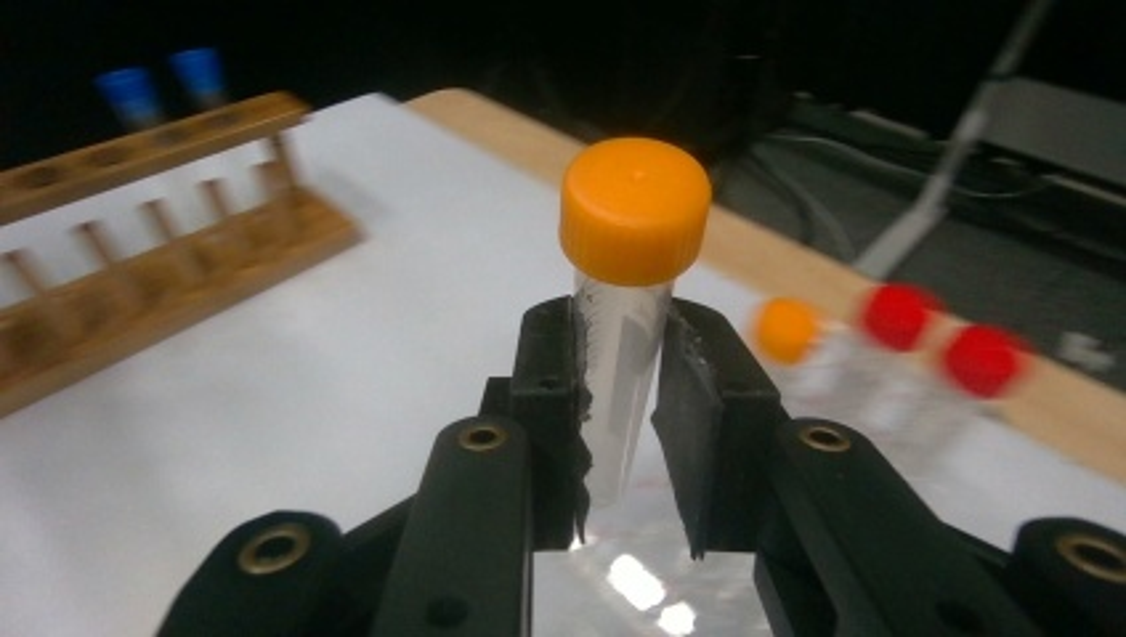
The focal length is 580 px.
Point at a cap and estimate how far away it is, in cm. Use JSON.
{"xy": [787, 325], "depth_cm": 17.6}
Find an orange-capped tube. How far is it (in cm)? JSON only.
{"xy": [636, 203], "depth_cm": 6.3}
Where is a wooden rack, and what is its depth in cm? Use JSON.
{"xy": [91, 319], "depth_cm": 31.5}
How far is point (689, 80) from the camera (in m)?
1.412
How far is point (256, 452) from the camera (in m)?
0.276
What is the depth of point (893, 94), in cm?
186.4
